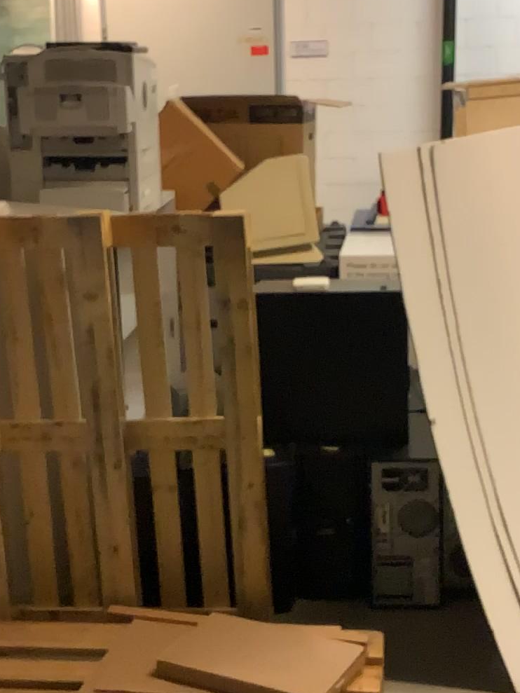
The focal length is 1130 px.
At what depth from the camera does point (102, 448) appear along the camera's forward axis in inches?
121

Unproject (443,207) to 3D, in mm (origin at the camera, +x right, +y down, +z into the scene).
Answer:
(492, -373, 2994)

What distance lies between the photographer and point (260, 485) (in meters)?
3.30

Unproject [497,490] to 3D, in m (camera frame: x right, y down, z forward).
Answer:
(0.65, 0.39, 3.07)

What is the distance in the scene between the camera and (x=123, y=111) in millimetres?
3453

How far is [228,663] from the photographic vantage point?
2.66 m

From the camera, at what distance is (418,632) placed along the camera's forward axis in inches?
124

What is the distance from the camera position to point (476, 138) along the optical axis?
322 cm

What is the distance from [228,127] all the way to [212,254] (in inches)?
80.1

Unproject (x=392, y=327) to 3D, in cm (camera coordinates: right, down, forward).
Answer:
(38, -6, 326)

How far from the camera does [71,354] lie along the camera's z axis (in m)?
3.06

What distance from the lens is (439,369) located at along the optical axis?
9.55 feet

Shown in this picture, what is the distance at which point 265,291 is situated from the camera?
131 inches
